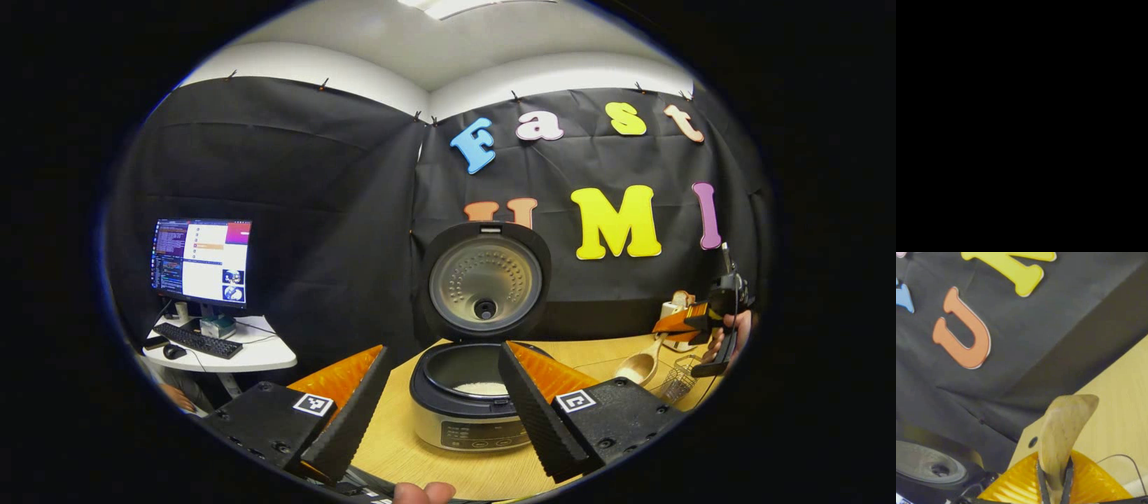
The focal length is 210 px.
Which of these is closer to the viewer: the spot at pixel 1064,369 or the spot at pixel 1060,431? spot at pixel 1060,431
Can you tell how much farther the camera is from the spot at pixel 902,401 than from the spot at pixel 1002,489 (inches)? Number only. 36.6
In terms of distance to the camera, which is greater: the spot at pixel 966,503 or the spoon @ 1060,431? spoon @ 1060,431
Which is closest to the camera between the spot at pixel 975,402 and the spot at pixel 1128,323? spot at pixel 1128,323
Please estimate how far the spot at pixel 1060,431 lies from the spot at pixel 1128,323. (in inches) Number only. 20.9
